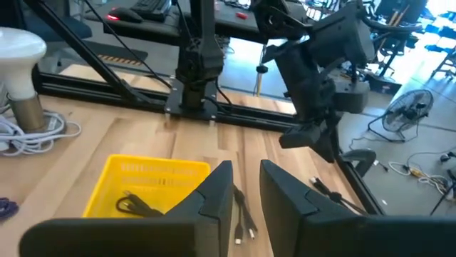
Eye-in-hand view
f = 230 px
(1) How big is the sideways gap from the hand to the yellow basket at (162, 179), and which way? Tell me briefly.
Solution: 115 mm to the left, approximately.
(2) Advance the TCP 100 mm along its approach direction: would it remain short of the yellow basket at (162, 179)? Yes or no?
Solution: yes
